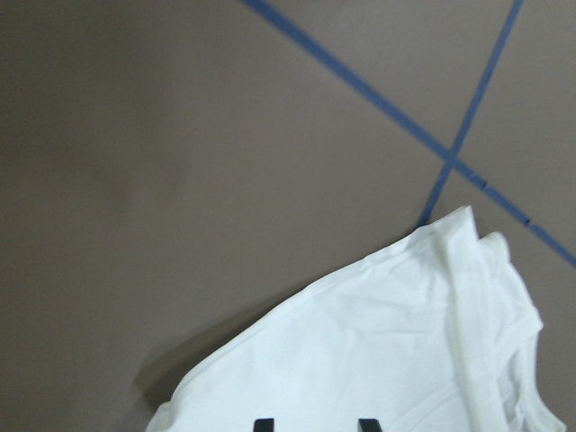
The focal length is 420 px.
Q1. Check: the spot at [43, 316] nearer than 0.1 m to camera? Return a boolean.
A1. False

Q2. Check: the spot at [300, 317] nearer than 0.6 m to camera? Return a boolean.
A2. True

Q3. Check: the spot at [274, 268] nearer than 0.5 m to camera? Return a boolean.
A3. True

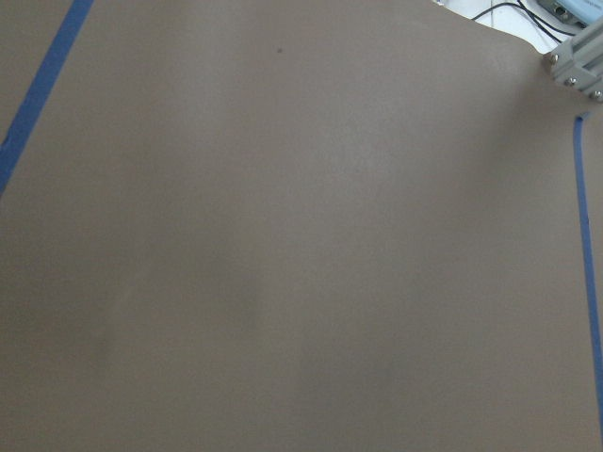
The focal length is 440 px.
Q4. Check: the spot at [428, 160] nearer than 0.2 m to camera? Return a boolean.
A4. False

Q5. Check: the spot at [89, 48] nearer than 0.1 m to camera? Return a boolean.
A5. False

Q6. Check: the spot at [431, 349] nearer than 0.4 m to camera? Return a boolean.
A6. True

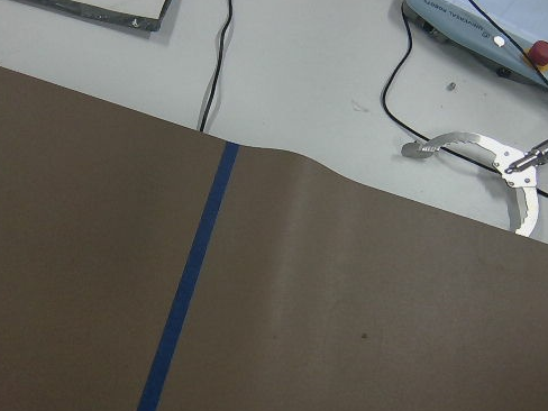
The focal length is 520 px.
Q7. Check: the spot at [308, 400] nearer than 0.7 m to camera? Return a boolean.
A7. True

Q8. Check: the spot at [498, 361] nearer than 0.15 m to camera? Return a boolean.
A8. False

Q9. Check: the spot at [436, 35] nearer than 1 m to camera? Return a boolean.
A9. True

